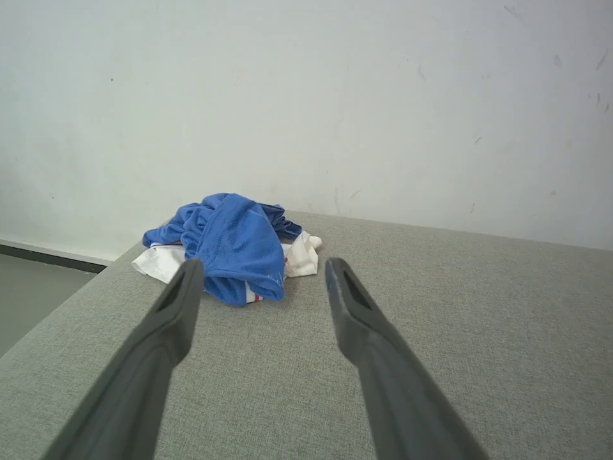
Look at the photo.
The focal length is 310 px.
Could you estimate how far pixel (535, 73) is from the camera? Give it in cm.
52
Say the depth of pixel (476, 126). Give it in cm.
58
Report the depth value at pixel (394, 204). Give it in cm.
68
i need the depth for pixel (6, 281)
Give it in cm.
93
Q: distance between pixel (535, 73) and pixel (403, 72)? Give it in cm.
20
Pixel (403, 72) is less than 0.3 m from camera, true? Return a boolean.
False
